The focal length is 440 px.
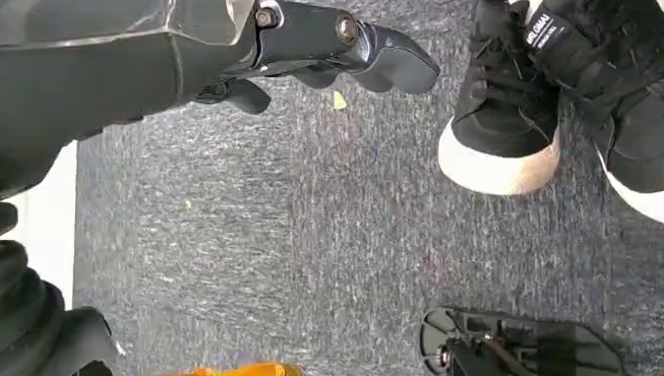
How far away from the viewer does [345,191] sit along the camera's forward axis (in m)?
0.719

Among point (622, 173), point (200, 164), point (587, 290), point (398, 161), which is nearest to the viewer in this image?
point (622, 173)

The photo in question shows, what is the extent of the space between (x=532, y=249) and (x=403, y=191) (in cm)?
19.5

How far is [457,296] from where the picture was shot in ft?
1.932

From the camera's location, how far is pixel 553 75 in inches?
14.44

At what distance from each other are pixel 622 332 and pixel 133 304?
3.518ft

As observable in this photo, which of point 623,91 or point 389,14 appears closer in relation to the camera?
point 623,91

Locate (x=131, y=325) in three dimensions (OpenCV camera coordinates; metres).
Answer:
(-0.528, 0.363, 1.127)

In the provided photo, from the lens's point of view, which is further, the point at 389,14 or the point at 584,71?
the point at 389,14

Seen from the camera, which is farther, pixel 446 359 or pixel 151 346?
pixel 151 346

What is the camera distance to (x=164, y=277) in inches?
41.01

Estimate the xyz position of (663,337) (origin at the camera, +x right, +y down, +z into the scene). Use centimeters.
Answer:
(34.3, 15.5, 45.1)

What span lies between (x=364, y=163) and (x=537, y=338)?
344mm

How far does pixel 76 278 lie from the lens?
1340 millimetres

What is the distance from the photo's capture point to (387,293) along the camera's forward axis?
65.6 centimetres

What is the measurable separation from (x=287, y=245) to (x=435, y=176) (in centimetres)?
31.2

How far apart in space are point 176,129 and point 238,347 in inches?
20.71

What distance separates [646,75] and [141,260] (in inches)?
43.39

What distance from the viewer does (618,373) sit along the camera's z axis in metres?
0.464

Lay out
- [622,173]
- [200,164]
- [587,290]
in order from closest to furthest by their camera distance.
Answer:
[622,173] → [587,290] → [200,164]

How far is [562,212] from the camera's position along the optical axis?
1.684 ft

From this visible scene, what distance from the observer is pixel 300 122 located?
2.605 feet

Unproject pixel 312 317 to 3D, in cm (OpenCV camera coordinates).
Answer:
(-3.4, 22.3, 74.7)
